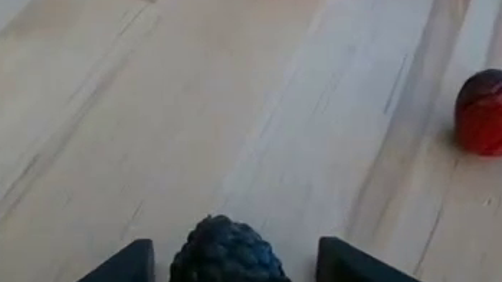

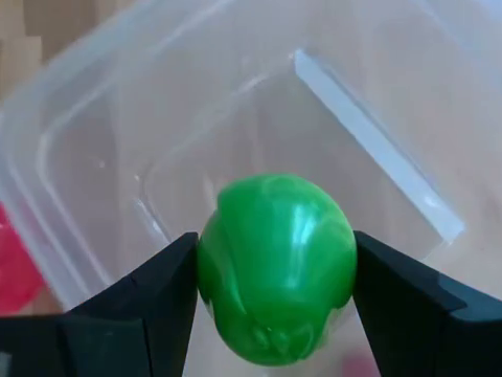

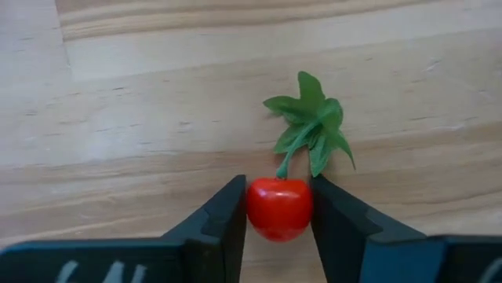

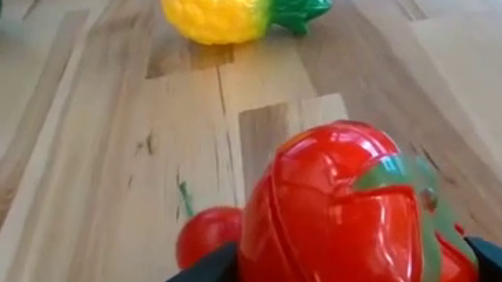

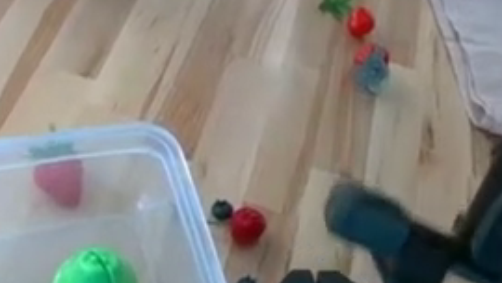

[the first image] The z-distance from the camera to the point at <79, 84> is 13.5 centimeters.
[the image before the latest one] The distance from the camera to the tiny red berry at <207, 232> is 11.6 centimeters.
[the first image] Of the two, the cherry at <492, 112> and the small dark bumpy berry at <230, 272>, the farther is the cherry.
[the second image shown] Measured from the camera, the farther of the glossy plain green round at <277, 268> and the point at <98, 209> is the point at <98, 209>.
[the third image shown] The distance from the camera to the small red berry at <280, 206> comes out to 9.2 centimeters.
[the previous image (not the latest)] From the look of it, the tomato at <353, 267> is 7.3 centimeters from the camera.
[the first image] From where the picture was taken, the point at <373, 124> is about 13.6 centimeters away.
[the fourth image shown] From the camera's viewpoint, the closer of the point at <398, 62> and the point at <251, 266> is the point at <251, 266>.
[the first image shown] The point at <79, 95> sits 13.3 centimeters from the camera.
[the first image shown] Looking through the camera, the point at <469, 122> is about 12.9 centimeters away.
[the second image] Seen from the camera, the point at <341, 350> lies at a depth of 15.9 centimeters.
